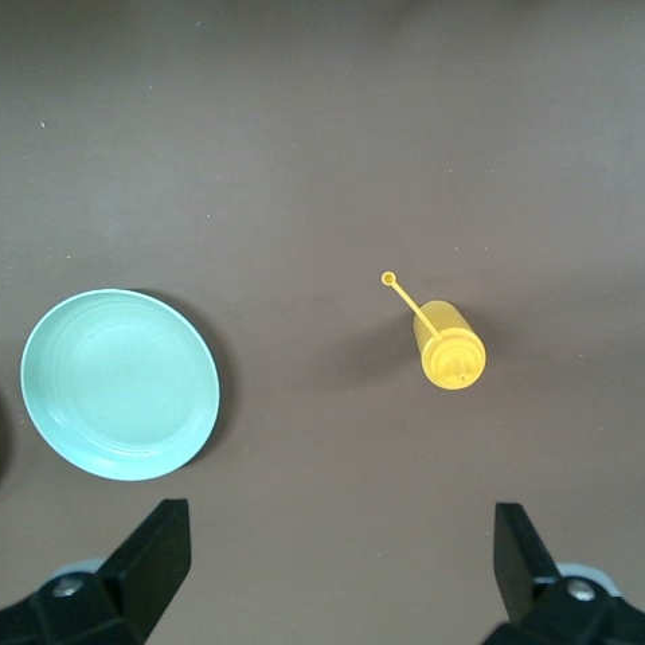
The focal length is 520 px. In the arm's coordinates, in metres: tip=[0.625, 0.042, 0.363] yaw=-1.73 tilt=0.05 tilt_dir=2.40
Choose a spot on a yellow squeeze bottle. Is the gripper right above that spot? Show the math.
Yellow squeeze bottle: at (450, 348)
Spot straight below the gripper: (376, 327)
Error right in the image ≈ 0.057 m
Error up in the image ≈ 0.008 m (measured parallel to the ground, though from here the point appears below the landing spot)
Image right, in the arm's axes = (cos(yaw), sin(yaw)) = (cos(-1.73), sin(-1.73)) = (-0.159, -0.987)
Image up, in the arm's axes = (-sin(yaw), cos(yaw)) = (0.987, -0.159)
Move = error right × image right + error up × image up = 0.057 × (-0.159, -0.987) + 0.008 × (0.987, -0.159) = (-0.001, -0.058) m
Target = tip + move = (0.625, 0.042) + (-0.001, -0.058) = (0.624, -0.016) m
Length of the move = √((-0.001)² + (-0.058)²) = 0.058 m
Lined up (within 0.02 m)? 0.058 ≥ 0.02, so no
